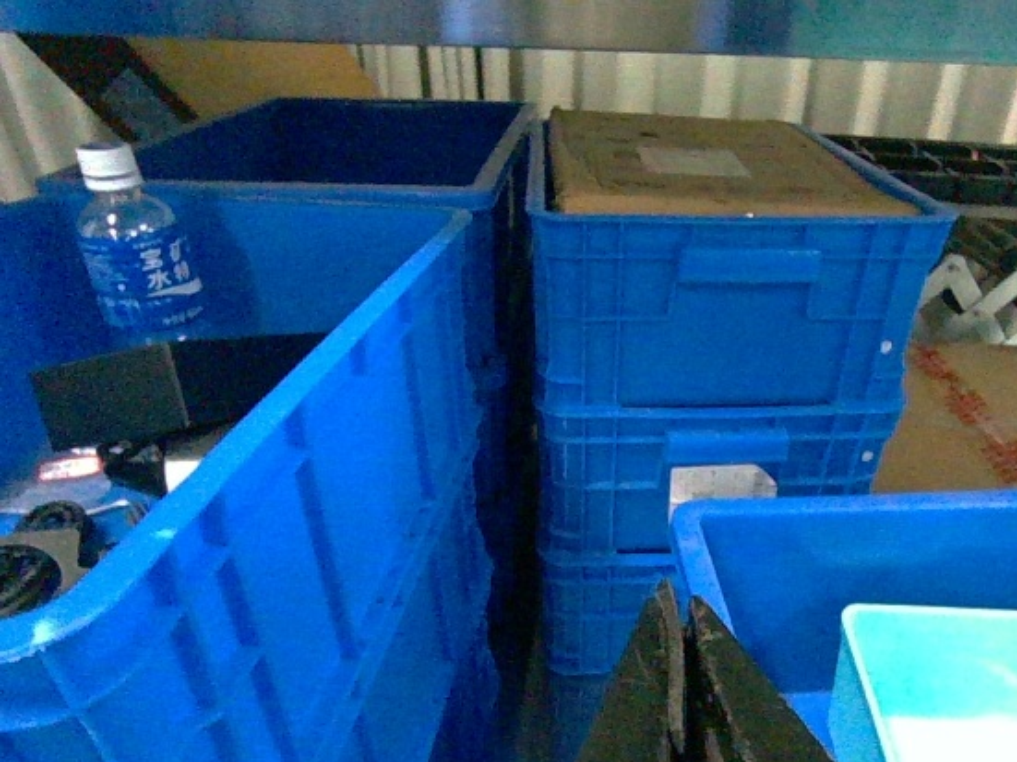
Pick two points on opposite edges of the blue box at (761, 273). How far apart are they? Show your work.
True size ≈ 30.1 cm
Opposite edges: (535, 267), (923, 279)
Size in pixels = √((923 − 535)² + (279 − 267)²) = 388 px
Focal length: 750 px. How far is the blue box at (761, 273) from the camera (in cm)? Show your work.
Depth = focal length × true size ÷ size in pixels = 750 × 30.1 ÷ 388 = 58.2 cm
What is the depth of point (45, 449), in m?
0.529
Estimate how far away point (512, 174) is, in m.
0.670
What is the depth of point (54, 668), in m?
0.190
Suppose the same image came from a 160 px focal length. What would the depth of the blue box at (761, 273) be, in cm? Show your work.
Depth = focal length × true size ÷ size in pixels = 160 × 30.1 ÷ 388 = 12.4 cm
